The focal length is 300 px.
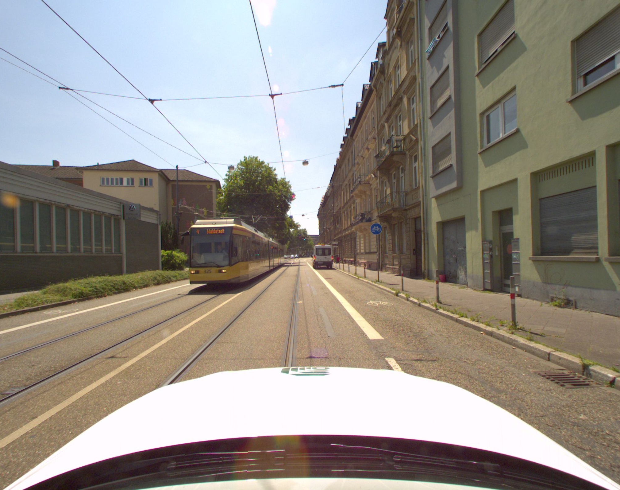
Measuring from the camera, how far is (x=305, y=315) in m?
7.46

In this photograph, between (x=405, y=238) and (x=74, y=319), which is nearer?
(x=74, y=319)

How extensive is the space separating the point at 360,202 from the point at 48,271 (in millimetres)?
25879

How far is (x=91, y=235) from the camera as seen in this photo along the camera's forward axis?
62.4 feet

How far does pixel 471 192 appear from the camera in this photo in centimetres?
1145

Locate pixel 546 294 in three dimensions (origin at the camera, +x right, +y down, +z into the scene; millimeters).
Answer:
(6250, 1307, 8033)

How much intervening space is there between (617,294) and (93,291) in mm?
16046

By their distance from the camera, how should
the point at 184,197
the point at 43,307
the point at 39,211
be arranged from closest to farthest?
the point at 43,307, the point at 39,211, the point at 184,197

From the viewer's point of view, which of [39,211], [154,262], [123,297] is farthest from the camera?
[154,262]

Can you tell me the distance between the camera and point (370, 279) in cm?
1703

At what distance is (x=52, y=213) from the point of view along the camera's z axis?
52.6 feet

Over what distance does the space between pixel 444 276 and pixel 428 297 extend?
4.81m

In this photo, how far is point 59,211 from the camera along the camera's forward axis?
16.6 m

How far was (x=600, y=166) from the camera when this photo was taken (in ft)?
21.7

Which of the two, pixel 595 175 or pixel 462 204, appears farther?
pixel 462 204

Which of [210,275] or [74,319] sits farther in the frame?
[210,275]

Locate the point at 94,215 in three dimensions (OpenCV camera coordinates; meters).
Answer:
(-14.39, -1.93, 19.50)

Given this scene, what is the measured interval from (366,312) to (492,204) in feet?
20.3

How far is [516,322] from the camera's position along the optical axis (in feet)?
20.0

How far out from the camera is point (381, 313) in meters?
7.78

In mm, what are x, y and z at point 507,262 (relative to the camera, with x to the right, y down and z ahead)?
(6648, 606, 10235)

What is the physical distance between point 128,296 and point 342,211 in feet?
118

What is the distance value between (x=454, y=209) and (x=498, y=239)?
2.63 meters
